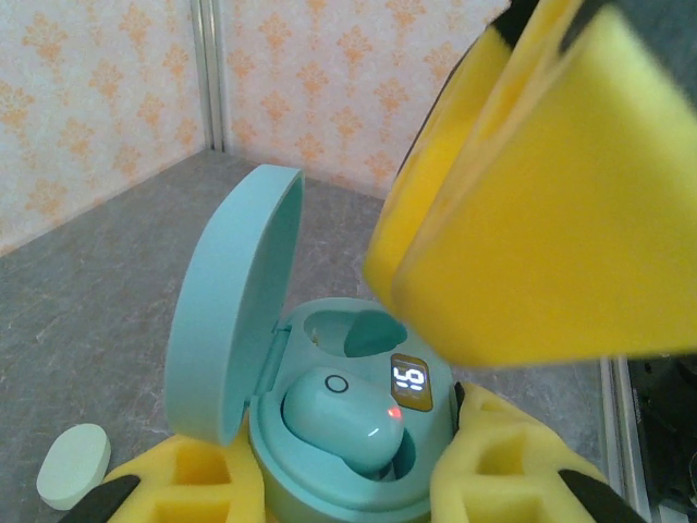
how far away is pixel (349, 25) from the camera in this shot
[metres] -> about 0.657m
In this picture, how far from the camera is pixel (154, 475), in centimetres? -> about 6.3cm
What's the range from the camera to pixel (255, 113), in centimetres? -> about 80.7cm
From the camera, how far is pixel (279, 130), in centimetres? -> about 80.5cm
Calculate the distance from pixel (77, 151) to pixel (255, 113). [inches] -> about 12.6in
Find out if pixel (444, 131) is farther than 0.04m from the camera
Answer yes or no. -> yes
